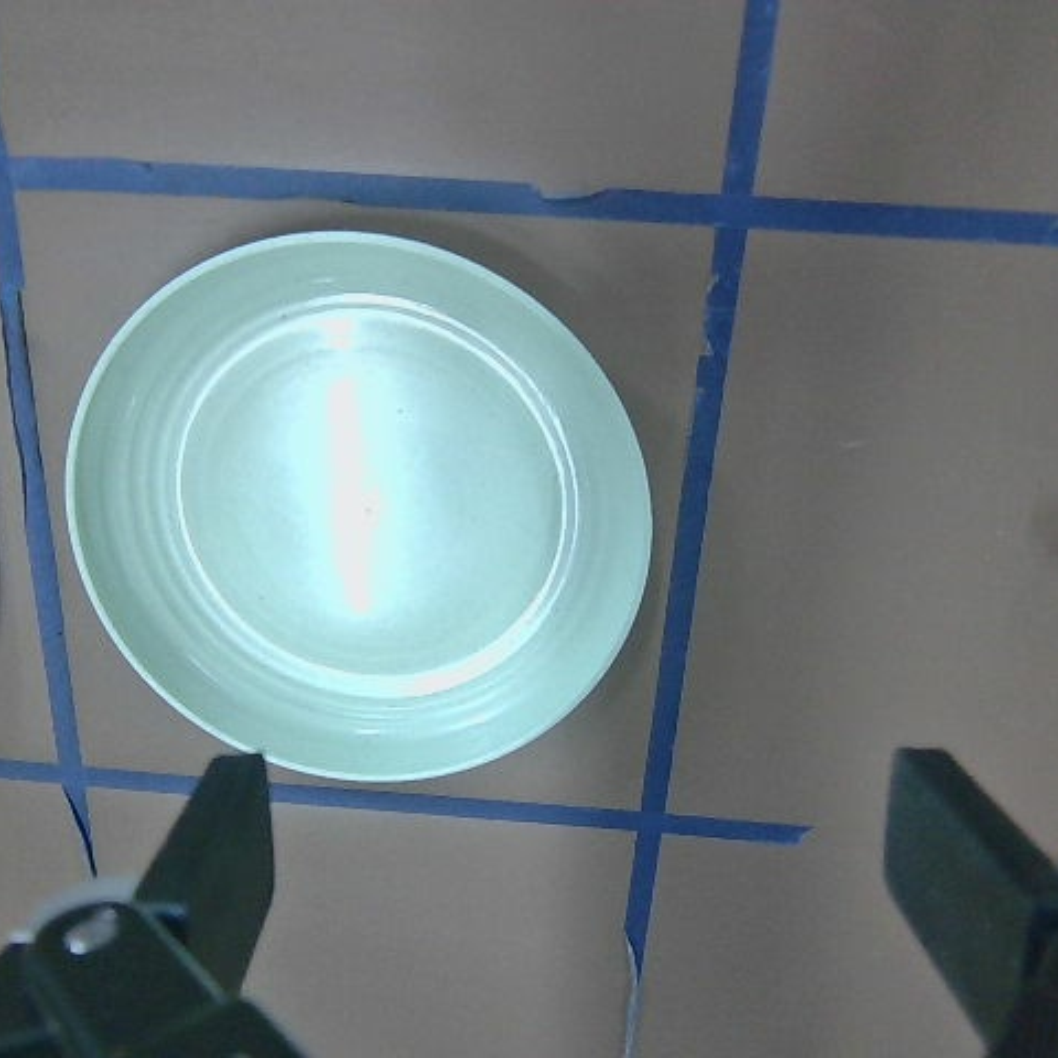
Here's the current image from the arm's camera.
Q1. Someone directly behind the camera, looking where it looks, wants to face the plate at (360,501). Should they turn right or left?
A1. Left

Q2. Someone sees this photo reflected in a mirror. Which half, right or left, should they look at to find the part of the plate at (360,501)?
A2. Right

